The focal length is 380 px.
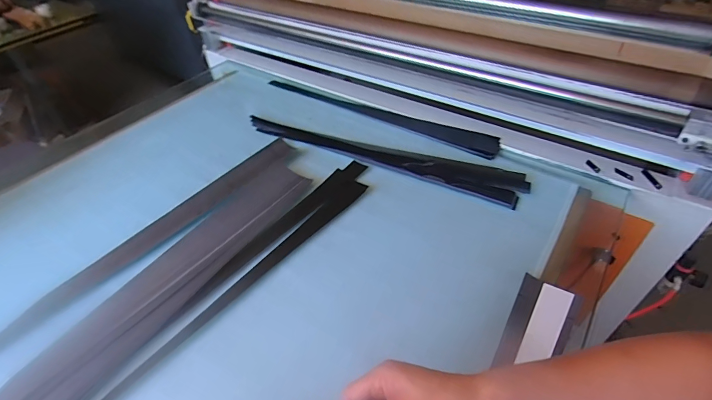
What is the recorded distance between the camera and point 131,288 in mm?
717

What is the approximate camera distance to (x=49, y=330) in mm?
681

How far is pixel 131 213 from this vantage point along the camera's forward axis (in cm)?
91.7

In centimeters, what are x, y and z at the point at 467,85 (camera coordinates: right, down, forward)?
(28.0, -28.9, 96.0)

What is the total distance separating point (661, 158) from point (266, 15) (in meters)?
1.21

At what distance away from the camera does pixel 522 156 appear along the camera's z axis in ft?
3.16

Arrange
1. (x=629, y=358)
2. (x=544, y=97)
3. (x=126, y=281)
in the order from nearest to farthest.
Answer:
1. (x=629, y=358)
2. (x=126, y=281)
3. (x=544, y=97)

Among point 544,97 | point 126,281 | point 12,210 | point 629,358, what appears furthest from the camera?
point 12,210

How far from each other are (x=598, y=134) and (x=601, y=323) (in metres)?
0.60

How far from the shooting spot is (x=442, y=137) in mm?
1024

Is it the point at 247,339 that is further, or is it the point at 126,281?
the point at 126,281

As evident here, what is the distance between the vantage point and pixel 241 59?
151.8 cm

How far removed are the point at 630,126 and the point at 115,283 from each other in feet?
3.56

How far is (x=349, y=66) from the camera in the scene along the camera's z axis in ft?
3.79

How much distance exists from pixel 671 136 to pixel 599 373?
0.69 m

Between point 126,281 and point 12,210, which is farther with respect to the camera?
point 12,210

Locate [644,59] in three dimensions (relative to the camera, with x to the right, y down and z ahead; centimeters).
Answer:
(95.2, -46.6, 125.5)

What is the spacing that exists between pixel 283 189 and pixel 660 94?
855 mm

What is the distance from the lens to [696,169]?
0.80 metres

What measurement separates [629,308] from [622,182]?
0.41m

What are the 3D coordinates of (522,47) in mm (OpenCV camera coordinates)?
(417, -382, 952)

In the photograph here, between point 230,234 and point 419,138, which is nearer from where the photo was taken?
point 230,234

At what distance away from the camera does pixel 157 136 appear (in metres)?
1.10
